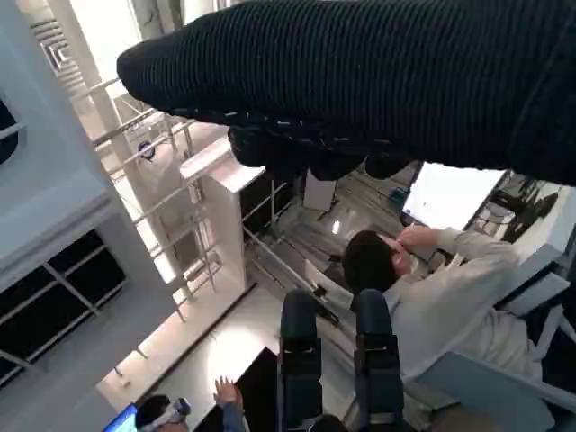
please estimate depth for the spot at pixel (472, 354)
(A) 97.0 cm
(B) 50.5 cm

(A) 97.0 cm

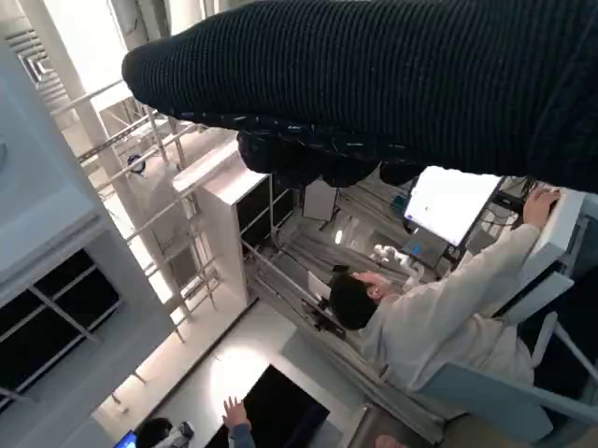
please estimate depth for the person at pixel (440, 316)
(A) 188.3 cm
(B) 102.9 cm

(B) 102.9 cm

